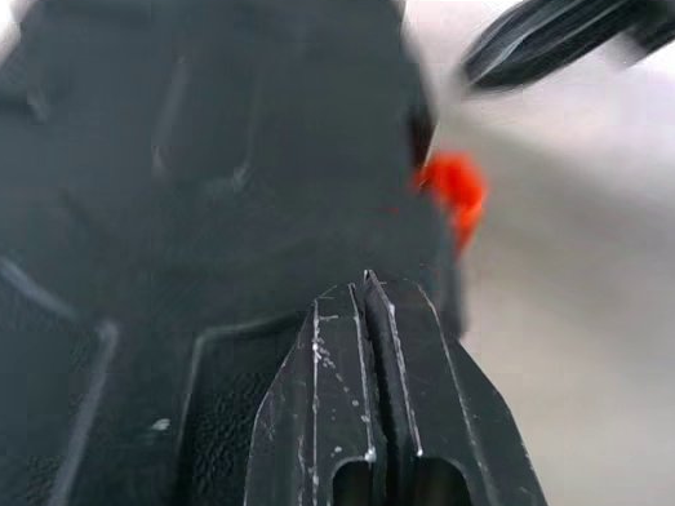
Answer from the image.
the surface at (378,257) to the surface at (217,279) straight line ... 33 millimeters.
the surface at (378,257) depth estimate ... 104 millimeters.
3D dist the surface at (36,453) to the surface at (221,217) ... 54 millimeters.
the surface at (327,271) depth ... 100 millimeters.
